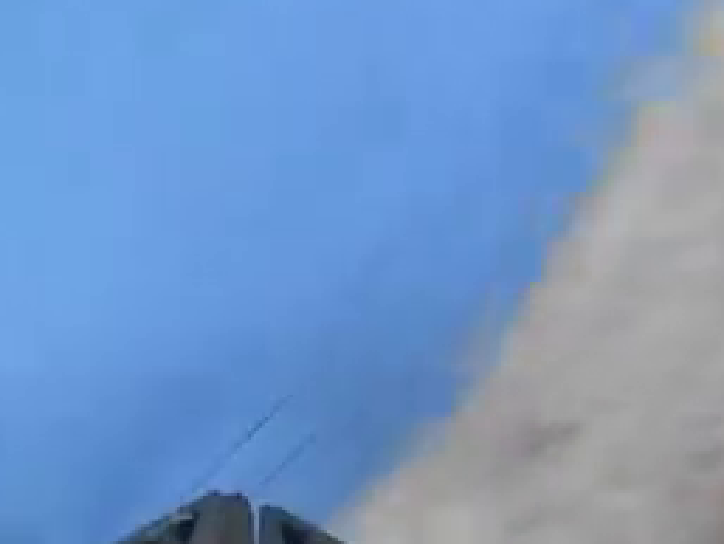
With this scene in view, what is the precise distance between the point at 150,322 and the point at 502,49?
6.8 cm

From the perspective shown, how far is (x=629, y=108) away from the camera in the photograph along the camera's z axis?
0.662ft

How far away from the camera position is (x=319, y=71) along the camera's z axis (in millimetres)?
190

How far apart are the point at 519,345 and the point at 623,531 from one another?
37 mm

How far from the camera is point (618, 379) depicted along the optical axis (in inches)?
8.11

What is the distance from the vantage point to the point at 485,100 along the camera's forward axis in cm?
19.6

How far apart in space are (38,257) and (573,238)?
83mm

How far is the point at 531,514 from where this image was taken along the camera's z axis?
205mm

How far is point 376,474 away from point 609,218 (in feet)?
0.181

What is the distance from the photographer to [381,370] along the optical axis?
7.73 inches

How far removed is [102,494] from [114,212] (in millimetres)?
42

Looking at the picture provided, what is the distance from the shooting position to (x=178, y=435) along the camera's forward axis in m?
0.190

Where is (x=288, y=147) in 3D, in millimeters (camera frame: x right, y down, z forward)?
(-11, -18, 190)

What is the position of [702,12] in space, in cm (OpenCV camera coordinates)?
(5.4, -4.1, 20.3)

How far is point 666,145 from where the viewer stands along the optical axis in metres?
0.204

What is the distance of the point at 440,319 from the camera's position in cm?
19.8

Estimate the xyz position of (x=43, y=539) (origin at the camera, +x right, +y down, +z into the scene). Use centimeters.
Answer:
(-4.7, 4.0, 18.6)
